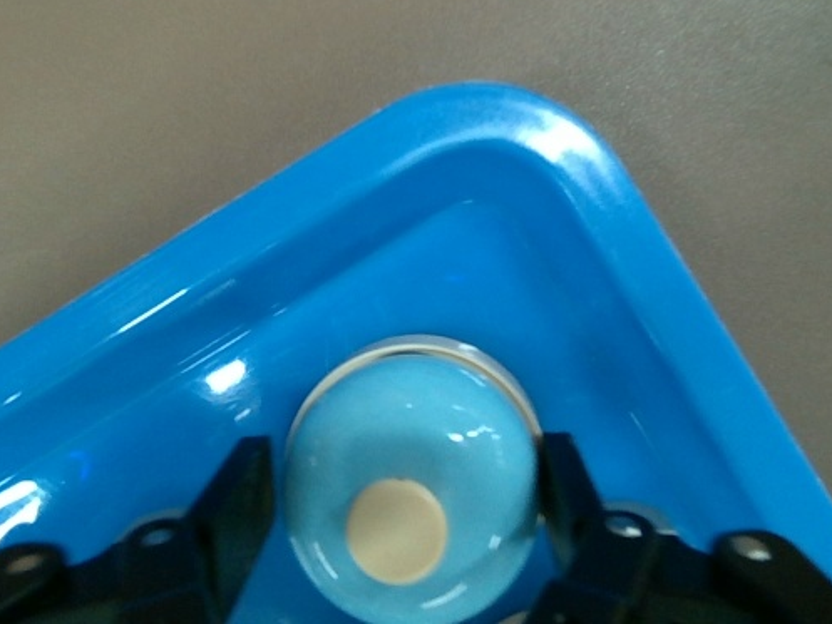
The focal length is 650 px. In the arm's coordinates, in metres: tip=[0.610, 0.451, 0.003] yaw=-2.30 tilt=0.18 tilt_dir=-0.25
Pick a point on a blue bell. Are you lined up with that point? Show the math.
Blue bell: at (410, 470)
Spot straight below the gripper: (406, 460)
Error right in the image ≈ 0.006 m
Error up in the image ≈ 0.010 m
Image right, in the arm's axes = (cos(yaw), sin(yaw)) = (cos(-2.30), sin(-2.30)) = (-0.666, -0.746)
Image up, in the arm's axes = (-sin(yaw), cos(yaw)) = (0.746, -0.666)
Move = error right × image right + error up × image up = 0.006 × (-0.666, -0.746) + 0.010 × (0.746, -0.666) = (0.003, -0.011) m
Goal = tip + move = (0.610, 0.451) + (0.003, -0.011) = (0.613, 0.440) m
Distance to move = √(0.003² + (-0.011)²) = 0.011 m
Lined up (within 0.02 m)? 0.011 < 0.02, so yes
